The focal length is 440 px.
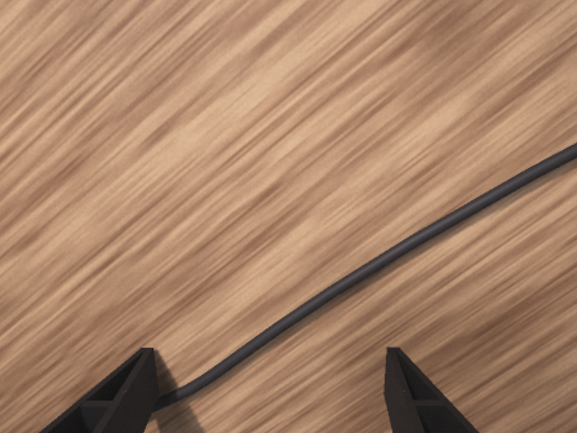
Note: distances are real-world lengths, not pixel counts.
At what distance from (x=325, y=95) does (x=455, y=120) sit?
0.034 metres

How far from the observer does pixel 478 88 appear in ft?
0.356

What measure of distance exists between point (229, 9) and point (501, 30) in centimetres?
6.6

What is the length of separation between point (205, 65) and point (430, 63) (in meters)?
0.056

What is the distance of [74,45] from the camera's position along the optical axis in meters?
0.109

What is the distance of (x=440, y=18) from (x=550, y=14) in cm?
2.6

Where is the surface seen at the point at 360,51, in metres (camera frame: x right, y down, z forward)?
(0.018, -0.041, 0.107)

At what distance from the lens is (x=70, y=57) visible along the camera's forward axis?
4.31 inches

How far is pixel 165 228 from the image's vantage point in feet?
0.394

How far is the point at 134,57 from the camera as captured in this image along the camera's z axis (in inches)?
4.29

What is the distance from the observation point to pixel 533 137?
11.1 cm

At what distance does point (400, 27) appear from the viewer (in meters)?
0.105

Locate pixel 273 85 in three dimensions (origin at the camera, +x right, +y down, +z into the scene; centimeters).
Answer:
(-0.4, -3.3, 11.0)

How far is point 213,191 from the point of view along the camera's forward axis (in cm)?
11.7

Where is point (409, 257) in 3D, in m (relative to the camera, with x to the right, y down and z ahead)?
(0.034, 0.012, 0.120)

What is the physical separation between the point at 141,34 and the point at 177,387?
0.099 meters

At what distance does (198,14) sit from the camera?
10.6cm

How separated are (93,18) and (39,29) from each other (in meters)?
0.013
